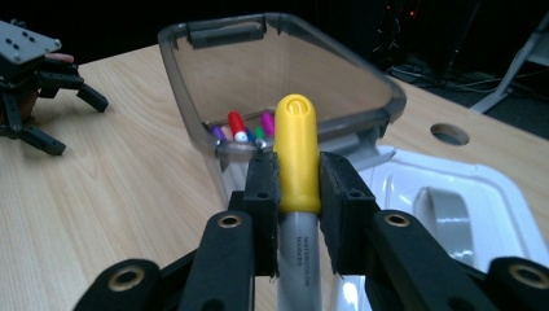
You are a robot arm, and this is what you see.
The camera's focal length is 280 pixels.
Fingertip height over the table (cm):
15.4
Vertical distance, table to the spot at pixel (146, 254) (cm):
0.0
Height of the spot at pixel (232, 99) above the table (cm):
2.6
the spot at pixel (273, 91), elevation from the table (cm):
3.1
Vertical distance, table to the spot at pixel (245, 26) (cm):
11.8
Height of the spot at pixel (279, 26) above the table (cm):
11.5
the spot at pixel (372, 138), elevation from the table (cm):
11.0
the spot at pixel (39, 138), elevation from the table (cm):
3.1
